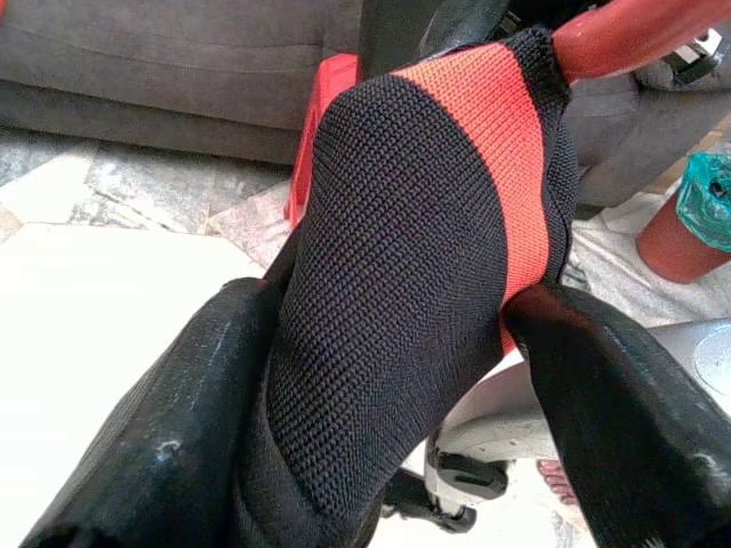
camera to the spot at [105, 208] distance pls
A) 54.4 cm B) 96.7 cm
B

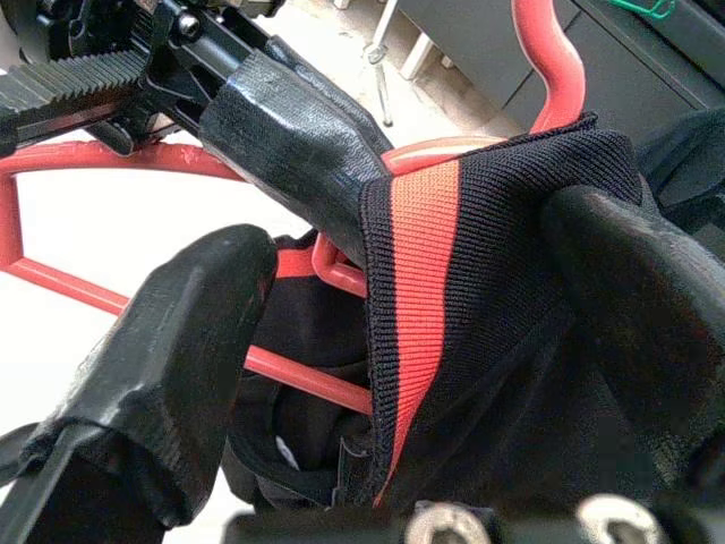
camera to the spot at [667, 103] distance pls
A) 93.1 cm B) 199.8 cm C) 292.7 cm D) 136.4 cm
A

